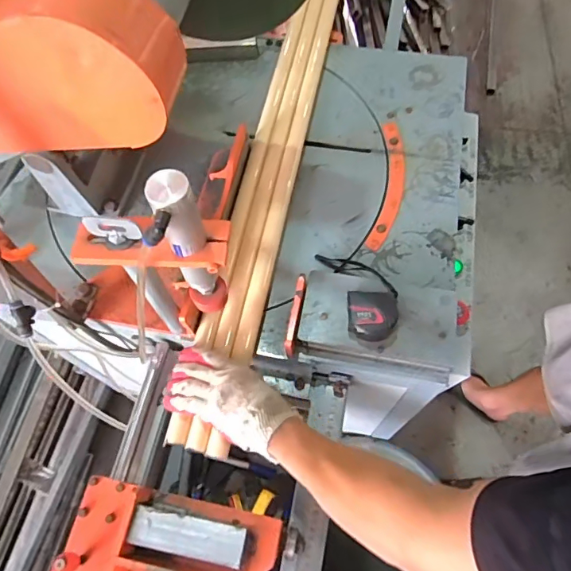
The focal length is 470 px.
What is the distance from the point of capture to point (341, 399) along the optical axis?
2.215 feet

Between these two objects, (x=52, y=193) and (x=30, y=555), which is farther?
(x=30, y=555)

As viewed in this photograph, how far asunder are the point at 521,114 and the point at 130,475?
1858 millimetres

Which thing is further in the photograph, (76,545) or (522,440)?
(522,440)

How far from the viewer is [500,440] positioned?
4.165 feet

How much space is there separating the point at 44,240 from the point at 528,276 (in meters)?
1.381

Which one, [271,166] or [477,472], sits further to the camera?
[477,472]

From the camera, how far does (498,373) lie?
1.349m

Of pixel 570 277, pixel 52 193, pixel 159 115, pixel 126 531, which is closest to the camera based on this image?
pixel 159 115

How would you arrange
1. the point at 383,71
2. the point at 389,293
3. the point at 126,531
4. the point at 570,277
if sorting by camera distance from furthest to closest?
the point at 570,277, the point at 383,71, the point at 389,293, the point at 126,531

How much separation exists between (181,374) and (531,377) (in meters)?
0.755

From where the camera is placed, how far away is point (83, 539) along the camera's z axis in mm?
560

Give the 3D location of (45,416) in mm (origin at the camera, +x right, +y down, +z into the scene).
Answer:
(-651, 355, 1278)

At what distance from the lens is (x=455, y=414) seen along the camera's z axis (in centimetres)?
130.8

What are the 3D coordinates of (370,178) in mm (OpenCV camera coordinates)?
(139, -176, 773)

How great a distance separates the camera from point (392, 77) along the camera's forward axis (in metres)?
0.880

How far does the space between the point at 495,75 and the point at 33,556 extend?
88.32 inches

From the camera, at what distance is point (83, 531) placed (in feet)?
1.843

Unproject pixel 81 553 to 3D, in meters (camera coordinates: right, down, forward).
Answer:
(-0.240, 0.316, 0.554)

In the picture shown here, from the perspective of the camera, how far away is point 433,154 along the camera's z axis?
796mm

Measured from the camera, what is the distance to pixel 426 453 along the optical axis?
125.6 cm

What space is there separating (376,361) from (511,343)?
36.75 inches

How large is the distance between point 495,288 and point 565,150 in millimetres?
691
